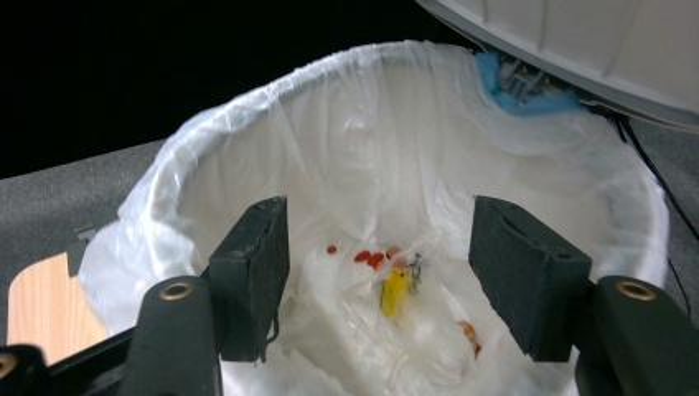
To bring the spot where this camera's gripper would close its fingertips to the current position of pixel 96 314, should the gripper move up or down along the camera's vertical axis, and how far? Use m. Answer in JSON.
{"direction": "down", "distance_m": 0.043}

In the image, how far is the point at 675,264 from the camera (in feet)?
3.630

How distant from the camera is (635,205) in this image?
0.152m

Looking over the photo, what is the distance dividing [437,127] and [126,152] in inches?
55.57

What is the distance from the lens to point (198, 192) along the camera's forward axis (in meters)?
0.170

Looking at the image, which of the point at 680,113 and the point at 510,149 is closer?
the point at 680,113

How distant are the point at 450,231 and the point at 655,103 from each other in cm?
16.3

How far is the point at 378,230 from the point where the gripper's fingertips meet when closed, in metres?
0.222

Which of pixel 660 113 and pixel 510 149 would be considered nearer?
pixel 660 113

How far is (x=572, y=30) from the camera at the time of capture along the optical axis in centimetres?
14.9

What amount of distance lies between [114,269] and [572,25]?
0.212 metres

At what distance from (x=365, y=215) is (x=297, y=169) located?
0.100 m

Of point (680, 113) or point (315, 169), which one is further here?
point (315, 169)

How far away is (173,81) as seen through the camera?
1052mm

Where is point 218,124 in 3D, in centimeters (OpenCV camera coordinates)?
(-6.4, -3.6, 17.5)

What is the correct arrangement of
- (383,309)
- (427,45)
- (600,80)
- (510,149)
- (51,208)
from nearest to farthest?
(600,80), (510,149), (427,45), (383,309), (51,208)

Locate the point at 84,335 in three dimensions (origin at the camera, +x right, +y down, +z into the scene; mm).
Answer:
(-252, 132, 339)

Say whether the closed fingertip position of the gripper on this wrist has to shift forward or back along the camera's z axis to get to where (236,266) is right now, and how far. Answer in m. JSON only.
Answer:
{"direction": "back", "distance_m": 0.044}

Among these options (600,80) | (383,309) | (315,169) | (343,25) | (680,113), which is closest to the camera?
(680,113)

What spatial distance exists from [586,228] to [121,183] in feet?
4.608

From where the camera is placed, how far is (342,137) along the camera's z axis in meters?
0.254

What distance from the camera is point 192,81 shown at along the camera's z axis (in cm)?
107.0

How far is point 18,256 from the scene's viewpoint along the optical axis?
1065 mm

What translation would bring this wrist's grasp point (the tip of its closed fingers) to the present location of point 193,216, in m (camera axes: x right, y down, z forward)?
(-0.079, 0.002, 0.050)

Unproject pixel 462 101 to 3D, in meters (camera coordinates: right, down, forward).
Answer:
(0.066, -0.056, 0.209)

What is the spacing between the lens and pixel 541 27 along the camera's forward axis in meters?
0.163

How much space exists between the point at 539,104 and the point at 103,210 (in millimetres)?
1348
